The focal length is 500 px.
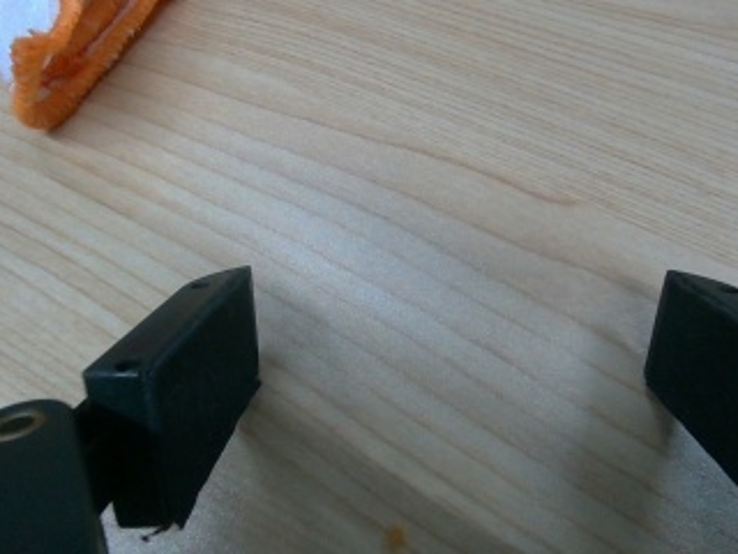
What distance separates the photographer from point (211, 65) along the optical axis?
5.78 inches

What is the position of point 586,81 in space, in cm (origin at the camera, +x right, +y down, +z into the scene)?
(6.1, -5.5, 13.6)

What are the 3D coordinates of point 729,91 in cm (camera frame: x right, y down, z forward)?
(10.0, -5.1, 13.1)

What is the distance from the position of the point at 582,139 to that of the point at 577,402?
69mm

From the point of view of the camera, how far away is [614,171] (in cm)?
12.1

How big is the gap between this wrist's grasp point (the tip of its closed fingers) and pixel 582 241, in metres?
0.04

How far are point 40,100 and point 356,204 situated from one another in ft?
0.27

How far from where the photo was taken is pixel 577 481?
8.9 centimetres

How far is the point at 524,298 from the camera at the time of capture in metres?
0.11

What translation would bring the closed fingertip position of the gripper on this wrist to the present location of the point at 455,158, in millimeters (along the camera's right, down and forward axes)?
(5, -36, 14)

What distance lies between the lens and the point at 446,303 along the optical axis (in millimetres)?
107

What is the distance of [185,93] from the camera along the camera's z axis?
142mm

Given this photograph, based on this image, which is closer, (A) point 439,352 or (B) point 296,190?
(A) point 439,352

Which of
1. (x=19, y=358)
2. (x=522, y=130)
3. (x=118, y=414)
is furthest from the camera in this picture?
(x=522, y=130)

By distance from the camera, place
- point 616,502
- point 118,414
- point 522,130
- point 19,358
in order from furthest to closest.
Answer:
point 522,130
point 19,358
point 616,502
point 118,414

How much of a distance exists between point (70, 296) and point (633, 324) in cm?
12.2

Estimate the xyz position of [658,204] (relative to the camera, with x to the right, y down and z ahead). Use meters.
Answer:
(0.070, -0.017, 0.115)

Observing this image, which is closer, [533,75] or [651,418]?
[651,418]

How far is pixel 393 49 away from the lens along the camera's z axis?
0.15 meters

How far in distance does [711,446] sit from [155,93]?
5.99 inches

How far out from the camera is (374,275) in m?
0.11

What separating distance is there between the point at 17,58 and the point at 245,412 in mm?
87

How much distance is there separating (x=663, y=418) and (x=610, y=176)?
0.06 metres

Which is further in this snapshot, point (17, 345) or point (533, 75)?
point (533, 75)

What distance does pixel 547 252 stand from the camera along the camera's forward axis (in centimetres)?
11.1

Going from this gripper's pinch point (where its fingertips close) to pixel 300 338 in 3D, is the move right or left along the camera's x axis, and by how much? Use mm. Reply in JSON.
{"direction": "left", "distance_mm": 30}

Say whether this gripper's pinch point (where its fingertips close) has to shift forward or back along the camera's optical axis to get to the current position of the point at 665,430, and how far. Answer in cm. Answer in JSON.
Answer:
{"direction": "back", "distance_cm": 2.0}
